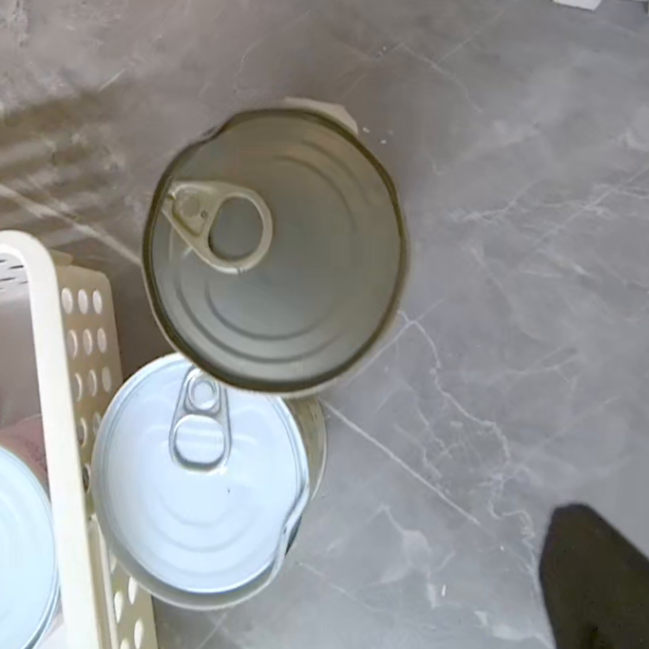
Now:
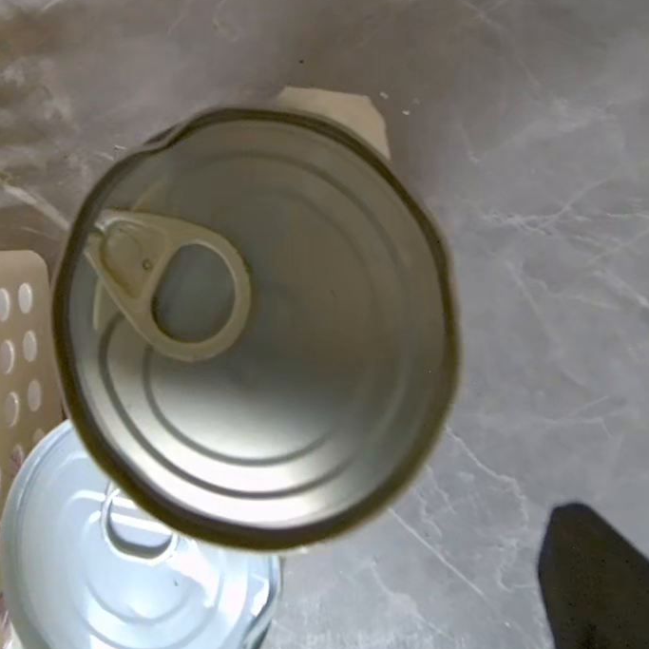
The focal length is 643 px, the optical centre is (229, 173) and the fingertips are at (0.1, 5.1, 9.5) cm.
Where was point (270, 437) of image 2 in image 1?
[288, 319]
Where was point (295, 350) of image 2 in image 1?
[303, 259]
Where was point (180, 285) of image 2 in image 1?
[226, 225]
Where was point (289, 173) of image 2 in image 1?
[293, 147]
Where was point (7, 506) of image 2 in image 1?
[95, 446]
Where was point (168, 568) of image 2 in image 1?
[222, 478]
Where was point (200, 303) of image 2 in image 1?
[240, 235]
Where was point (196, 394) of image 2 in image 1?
[239, 295]
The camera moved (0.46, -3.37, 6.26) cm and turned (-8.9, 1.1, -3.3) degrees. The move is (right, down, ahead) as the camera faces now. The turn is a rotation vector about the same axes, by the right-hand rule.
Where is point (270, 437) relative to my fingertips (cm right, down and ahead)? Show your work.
Same point in image 1: (288, 319)
Lens distortion: small
Corrected for the turn = (288, 319) rotated by (8.9, -1.1, 3.3) degrees = (269, 219)
Parallax in y = 219 - 437 = -218 px
Pixels from centre = 219 - 173 = 46 px
Depth = (focal length * move down - pixels from centre * move ahead) / parallax = (643 * (-3.37) - 46 * 6.26) / (-218) = (-2166.91 - 287.96) / (-218) = -2454.87 / (-218) = 11.3 cm
Right of the camera: about 0.7 cm
Down from the camera: about 4.3 cm
From the fingertips = (right, down, depth) - fingertips = (0.7, 4.3, 11.3) - (0.1, 5.1, 9.5) = (0.6, -0.8, 1.8) cm
Is that point where the fingertips would close? no
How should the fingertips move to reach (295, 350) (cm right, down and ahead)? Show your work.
Same point in image 1: (303, 259)
Lens distortion: small
Corrected for the turn = (303, 259) rotated by (8.9, -1.1, 3.3) degrees = (288, 162)
Parallax in y = 162 - 350 = -188 px
Pixels from centre = 162 - 173 = -11 px
Depth = (focal length * move down - pixels from centre * move ahead) / parallax = (643 * (-3.37) - (-11) * 6.26) / (-188) = (-2166.91 - (-68.86)) / (-188) = -2098.05 / (-188) = 11.2 cm
Right of the camera: about 1.1 cm
Down from the camera: about 2.9 cm
From the fingertips = (right, down, depth) - fingertips = (1.1, 2.9, 11.2) - (0.1, 5.1, 9.5) = (1.0, -2.2, 1.7) cm
Is that point where the fingertips would close? no
